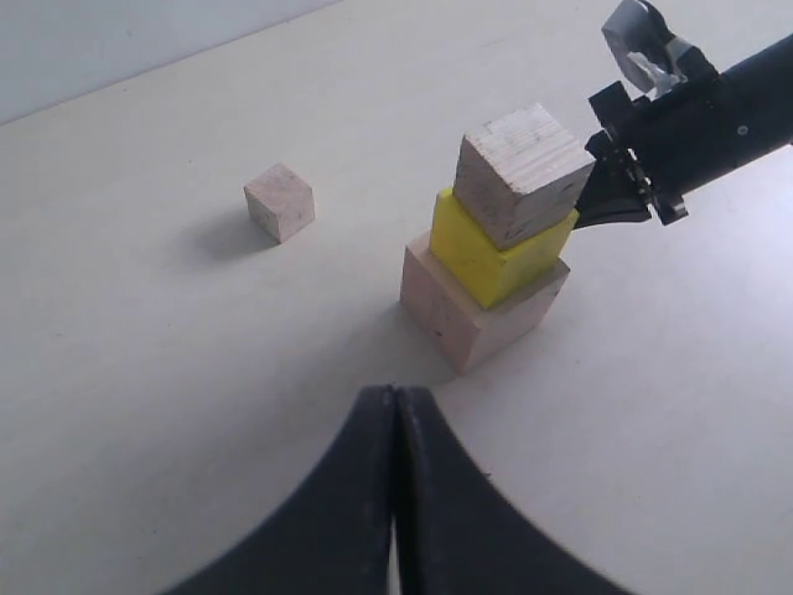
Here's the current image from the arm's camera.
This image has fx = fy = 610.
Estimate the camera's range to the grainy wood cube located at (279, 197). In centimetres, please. The grainy wood cube located at (279, 197) sits about 47.6 cm away.
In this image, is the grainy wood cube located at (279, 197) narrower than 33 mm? nope
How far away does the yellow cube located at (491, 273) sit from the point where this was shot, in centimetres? 35.9 cm, roughly.
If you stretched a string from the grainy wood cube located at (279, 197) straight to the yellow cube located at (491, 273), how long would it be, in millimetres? My estimate is 196 mm.
